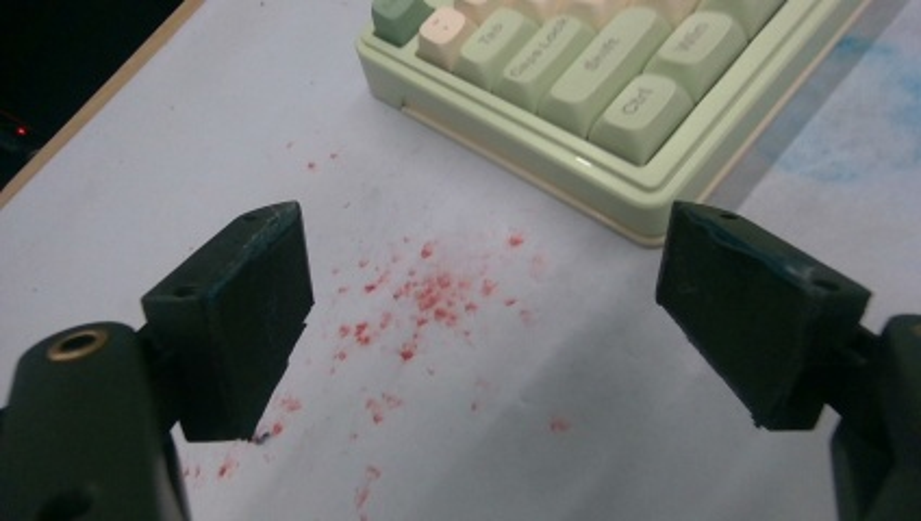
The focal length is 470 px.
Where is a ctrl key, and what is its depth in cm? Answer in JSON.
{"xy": [644, 113], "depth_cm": 12.0}
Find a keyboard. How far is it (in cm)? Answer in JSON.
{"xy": [615, 96], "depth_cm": 13.0}
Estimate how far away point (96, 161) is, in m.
0.302
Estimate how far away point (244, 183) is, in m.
0.227
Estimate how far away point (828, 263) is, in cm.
11.5
